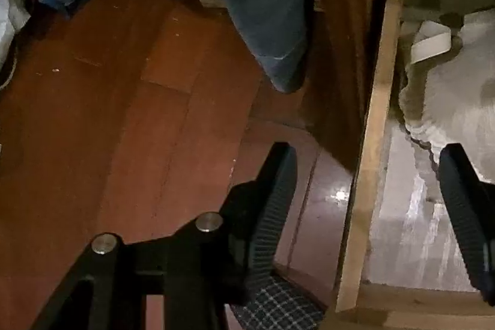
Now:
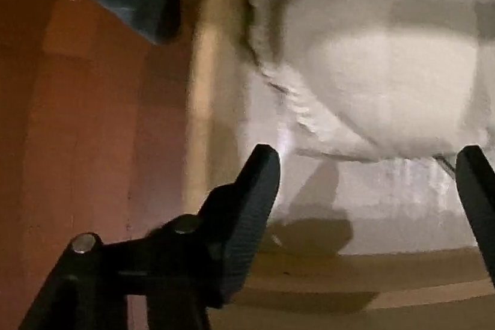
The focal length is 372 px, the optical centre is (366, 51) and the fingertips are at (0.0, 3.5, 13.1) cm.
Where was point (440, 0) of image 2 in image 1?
out of view
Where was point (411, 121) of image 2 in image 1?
out of view
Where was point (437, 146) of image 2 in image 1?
out of view
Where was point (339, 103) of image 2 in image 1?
[476, 159]
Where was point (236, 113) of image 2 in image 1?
[382, 163]
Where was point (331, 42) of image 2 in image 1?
[472, 106]
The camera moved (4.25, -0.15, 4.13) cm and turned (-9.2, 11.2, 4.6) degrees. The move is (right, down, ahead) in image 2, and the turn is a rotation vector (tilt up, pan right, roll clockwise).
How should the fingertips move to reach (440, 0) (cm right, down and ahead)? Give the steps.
Same point in image 1: out of view, so can't triangulate
Depth ~ 17.8 cm
Right of the camera = (x - centre x) * depth / focal length = (440 - 366) * 17.8 / 372 = 3.5 cm
Down from the camera = (y - centre y) * depth / focal length = (0 - 51) * 17.8 / 372 = -2.4 cm
Offset = (right, down, depth) - fingertips = (3.5, -2.4, 17.8) - (0.0, 3.5, 13.1) = (3.5, -5.9, 4.7) cm
If I closed now, would that point be between the fingertips? no
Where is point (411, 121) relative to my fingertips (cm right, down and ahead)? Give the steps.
Same point in image 1: out of view, so can't triangulate
Depth ~ 16.9 cm
Right of the camera = (x - centre x) * depth / focal length = (411 - 366) * 16.9 / 372 = 2.0 cm
Down from the camera = (y - centre y) * depth / focal length = (121 - 51) * 16.9 / 372 = 3.2 cm
Offset = (right, down, depth) - fingertips = (2.0, 3.2, 16.9) - (0.0, 3.5, 13.1) = (2.0, -0.3, 3.8) cm
If I closed now, would that point be between the fingertips? no
